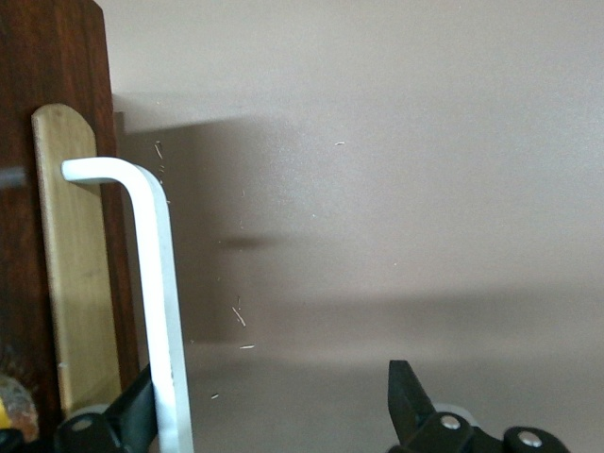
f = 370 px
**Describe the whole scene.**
A white bent handle is attached to a light strip on a dark brown wooden piece at the left. Behind it is a plain greyish-beige surface with soft shadows and a few small marks. Black gripper fingers with metal screws reach in from the bottom edge.

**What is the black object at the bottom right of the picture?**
A gripper finger

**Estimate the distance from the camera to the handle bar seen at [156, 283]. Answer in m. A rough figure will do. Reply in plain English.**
It's about 0.12 meters away.

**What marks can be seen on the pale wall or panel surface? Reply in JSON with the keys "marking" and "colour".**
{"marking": "small scattered scratches or chips", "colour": "whitish"}

